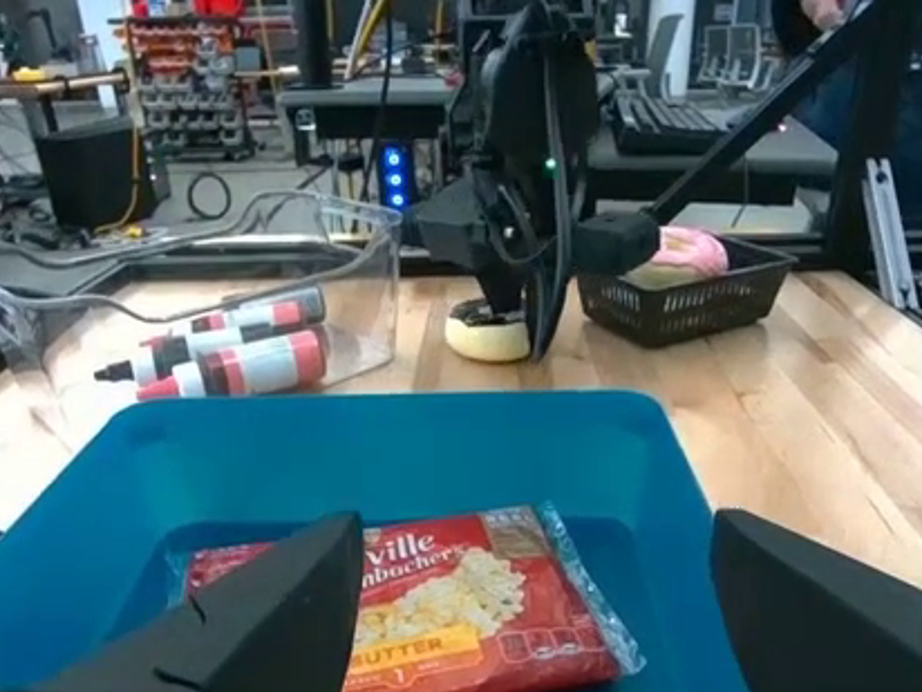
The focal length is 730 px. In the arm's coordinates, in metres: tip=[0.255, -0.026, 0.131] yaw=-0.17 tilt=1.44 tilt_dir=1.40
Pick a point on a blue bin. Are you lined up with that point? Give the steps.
Blue bin: pixel (204, 471)
Spot straight below the gripper: below the image
Error right in the image ≈ -0.147 m
Error up in the image ≈ 0.214 m
Image right, in the arm's axes = (cos(yaw), sin(yaw)) = (cos(-0.17), sin(-0.17)) = (0.986, -0.169)
Image up, in the arm's axes = (-sin(yaw), cos(yaw)) = (0.169, 0.986)
Move = error right * image right + error up * image up = -0.147 * (0.986, -0.169) + 0.214 * (0.169, 0.986) = (-0.109, 0.236) m
Target = tip + move = (0.255, -0.026) + (-0.109, 0.236) = (0.146, 0.210) m
Distance to move = sqrt((-0.109)^2 + 0.236^2) = 0.260 m
Lined up (within 0.02 m)? 0.260 >= 0.02, so no
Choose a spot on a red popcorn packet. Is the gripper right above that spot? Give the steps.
Red popcorn packet: pixel (486, 623)
Spot straight below the gripper: below the image
Error right in the image ≈ -0.010 m
Error up in the image ≈ 0.121 m
Image right, in the arm's axes = (cos(yaw), sin(yaw)) = (cos(-0.17), sin(-0.17)) = (0.986, -0.169)
Image up, in the arm's axes = (-sin(yaw), cos(yaw)) = (0.169, 0.986)
Move = error right * image right + error up * image up = -0.010 * (0.986, -0.169) + 0.121 * (0.169, 0.986) = (0.011, 0.121) m
Target = tip + move = (0.255, -0.026) + (0.011, 0.121) = (0.266, 0.095) m
Distance to move = sqrt(0.011^2 + 0.121^2) = 0.121 m
Lined up (within 0.02 m)? 0.121 >= 0.02, so no
